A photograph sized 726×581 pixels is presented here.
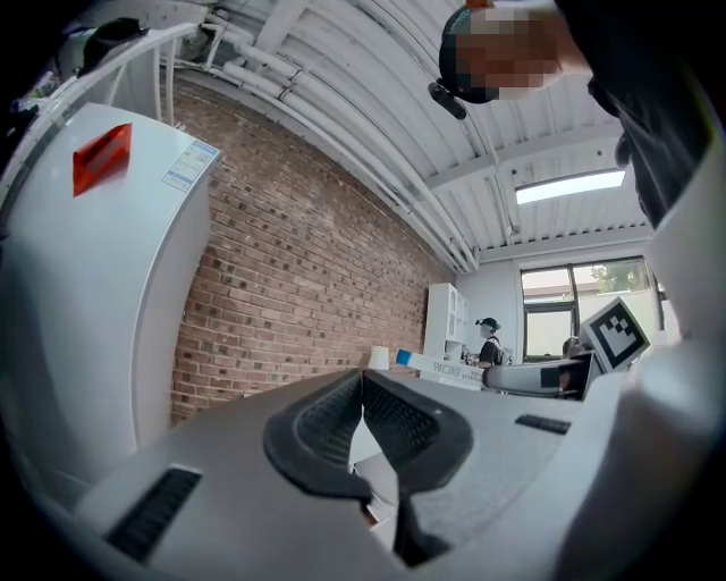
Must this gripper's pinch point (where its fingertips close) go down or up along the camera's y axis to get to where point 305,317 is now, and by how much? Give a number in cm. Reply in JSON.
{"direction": "down", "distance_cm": 11.8}

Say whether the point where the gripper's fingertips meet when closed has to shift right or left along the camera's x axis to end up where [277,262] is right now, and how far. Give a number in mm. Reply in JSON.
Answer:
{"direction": "left", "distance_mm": 517}

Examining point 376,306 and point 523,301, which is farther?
point 523,301

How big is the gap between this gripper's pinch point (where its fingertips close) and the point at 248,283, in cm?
94.8

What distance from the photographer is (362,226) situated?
144.6 centimetres

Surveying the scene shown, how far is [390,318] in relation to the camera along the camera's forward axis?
5.400 feet

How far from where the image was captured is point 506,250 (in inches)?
102.42

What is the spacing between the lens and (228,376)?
696 mm

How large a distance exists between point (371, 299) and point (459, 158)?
5.575 ft

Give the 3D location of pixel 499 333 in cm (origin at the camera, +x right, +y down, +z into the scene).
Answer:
(231.7, 73.5, 242.6)

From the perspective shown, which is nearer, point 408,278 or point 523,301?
point 408,278

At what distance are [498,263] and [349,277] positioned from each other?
3.053 metres

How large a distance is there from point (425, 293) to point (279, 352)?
1886mm

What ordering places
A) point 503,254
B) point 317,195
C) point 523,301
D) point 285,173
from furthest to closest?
point 503,254
point 523,301
point 317,195
point 285,173

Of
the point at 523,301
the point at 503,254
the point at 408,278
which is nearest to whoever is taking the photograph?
the point at 408,278

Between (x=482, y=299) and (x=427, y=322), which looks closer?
(x=427, y=322)

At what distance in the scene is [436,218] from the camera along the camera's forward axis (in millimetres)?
2063

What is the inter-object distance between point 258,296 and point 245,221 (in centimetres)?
42.8

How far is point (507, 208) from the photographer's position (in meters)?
1.704

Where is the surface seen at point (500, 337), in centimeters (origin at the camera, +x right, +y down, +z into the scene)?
(232.3, 80.9, 239.4)

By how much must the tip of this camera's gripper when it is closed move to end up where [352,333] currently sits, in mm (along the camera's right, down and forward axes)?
(-99, 281, 1189)

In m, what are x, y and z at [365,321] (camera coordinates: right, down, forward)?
(0.015, 0.264, 1.407)

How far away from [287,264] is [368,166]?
1.110 meters

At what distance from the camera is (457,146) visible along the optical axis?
124.4 centimetres

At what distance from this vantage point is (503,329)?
2.405 m

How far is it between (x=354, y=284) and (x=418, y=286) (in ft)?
3.410

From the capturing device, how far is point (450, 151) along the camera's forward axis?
1.309 m
